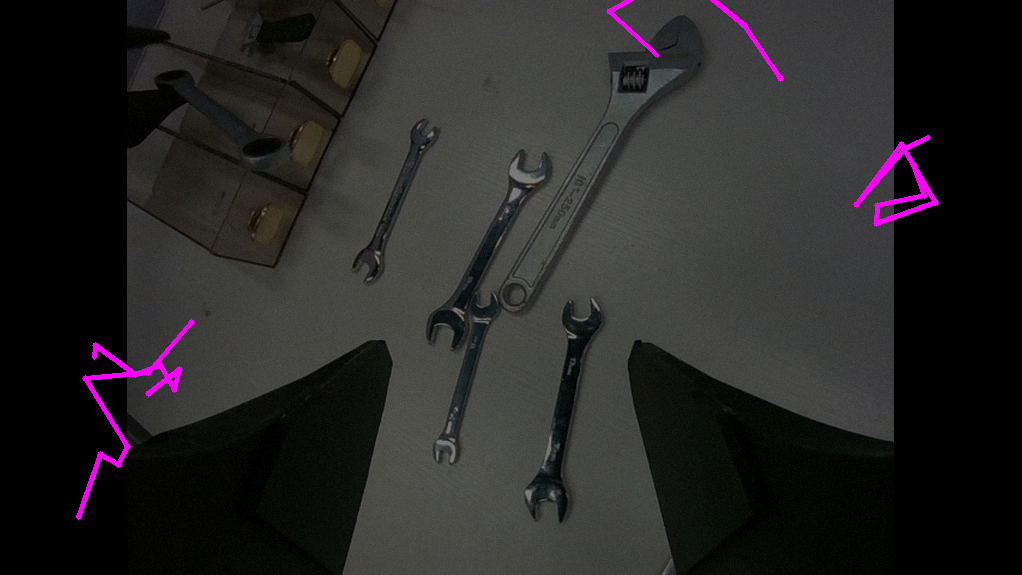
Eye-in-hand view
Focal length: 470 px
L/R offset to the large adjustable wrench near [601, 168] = right by 6.7cm
